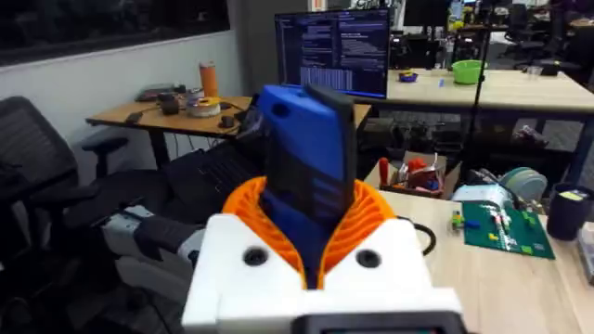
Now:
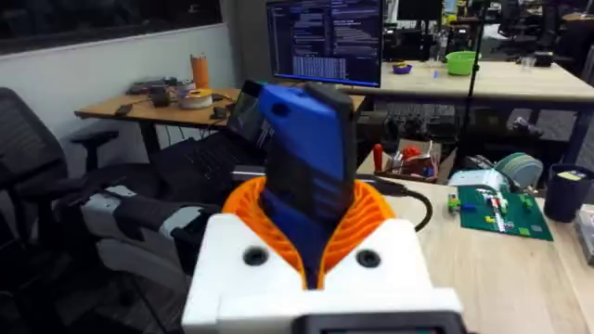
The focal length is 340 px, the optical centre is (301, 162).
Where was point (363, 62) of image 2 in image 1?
[369, 74]
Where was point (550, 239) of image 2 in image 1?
[552, 258]
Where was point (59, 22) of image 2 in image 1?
[72, 32]
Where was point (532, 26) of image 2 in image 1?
[539, 32]
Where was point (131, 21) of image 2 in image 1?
[141, 30]
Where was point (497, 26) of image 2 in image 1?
[503, 32]
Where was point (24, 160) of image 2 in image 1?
[38, 167]
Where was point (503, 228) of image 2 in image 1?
[506, 246]
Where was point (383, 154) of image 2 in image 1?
[389, 166]
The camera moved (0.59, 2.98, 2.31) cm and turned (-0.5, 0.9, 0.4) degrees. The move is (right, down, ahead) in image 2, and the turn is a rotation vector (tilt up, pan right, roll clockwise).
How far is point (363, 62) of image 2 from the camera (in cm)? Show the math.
Match in image 1: (369, 74)
Lens distortion: small
With the camera's turn undone = (369, 74) rotated by (0.5, -0.9, -0.4) degrees = (363, 71)
Parallax in y = 71 − 62 = 9 px, too small to triangulate
Estimated depth ≈ 141.0 cm
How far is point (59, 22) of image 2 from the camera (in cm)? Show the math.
Match in image 1: (72, 32)
Lens distortion: small
With the camera's turn undone = (72, 32) rotated by (0.5, -0.9, -0.4) degrees = (62, 29)
Parallax in y = 29 − 22 = 7 px, too small to triangulate
Estimated depth ≈ 198.6 cm
